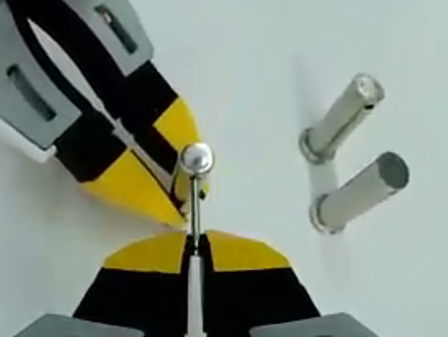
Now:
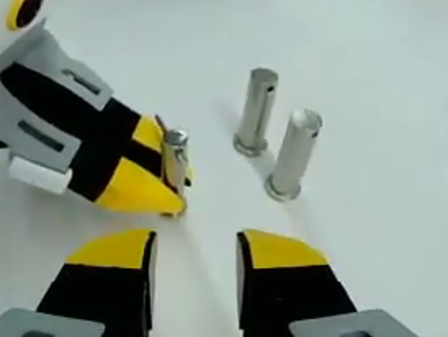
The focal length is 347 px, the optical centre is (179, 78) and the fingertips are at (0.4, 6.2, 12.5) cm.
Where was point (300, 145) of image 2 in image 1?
[373, 192]
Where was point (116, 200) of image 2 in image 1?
[111, 193]
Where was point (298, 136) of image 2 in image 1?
[376, 185]
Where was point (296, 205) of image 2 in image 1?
[334, 241]
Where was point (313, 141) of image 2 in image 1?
[388, 196]
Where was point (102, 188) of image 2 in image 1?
[96, 175]
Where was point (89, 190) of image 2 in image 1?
[80, 172]
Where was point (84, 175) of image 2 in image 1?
[75, 156]
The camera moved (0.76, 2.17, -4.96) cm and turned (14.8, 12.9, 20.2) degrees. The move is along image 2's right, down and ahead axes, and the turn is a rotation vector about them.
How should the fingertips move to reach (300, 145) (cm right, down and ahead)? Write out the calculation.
Same point in image 1: (373, 192)
Lens distortion: large, but it has little effect on this depth
Corrected for the turn = (373, 192) rotated by (-14.8, -12.9, -20.2) degrees = (336, 218)
Disparity in y = 218 − 145 = 73 px
Pixels from centre = 218 − 78 = 140 px
Depth = (focal length × move down − pixels from centre × move ahead) / disparity = (347 × 2.17 − 140 × (-4.96)) / 73 = (752.99 − (-694.4)) / 73 = 1447.39 / 73 = 19.8 cm
Right of the camera ≈ 7.4 cm
Down from the camera ≈ 4.1 cm
Offset = (right, down, depth) − fingertips = (7.4, 4.1, 19.8) − (0.4, 6.2, 12.5) = (7.0, -2.1, 7.3) cm
Would closing now pinch that exact spot? no
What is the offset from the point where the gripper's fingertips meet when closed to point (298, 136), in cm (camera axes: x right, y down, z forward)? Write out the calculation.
Same point in image 1: (376, 185)
Lens distortion: large, but it has little effect on this depth
Corrected for the turn = (376, 185) rotated by (-14.8, -12.9, -20.2) degrees = (335, 210)
Disparity in y = 210 − 136 = 74 px
Pixels from centre = 210 − 78 = 132 px
Depth = (focal length × move down − pixels from centre × move ahead) / disparity = (347 × 2.17 − 132 × (-4.96)) / 74 = (752.99 − (-654.72)) / 74 = 1407.71 / 74 = 19.0 cm
Right of the camera ≈ 6.9 cm
Down from the camera ≈ 3.4 cm
Offset = (right, down, depth) − fingertips = (6.9, 3.4, 19.0) − (0.4, 6.2, 12.5) = (6.5, -2.8, 6.5) cm
Would closing now pinch that exact spot? no
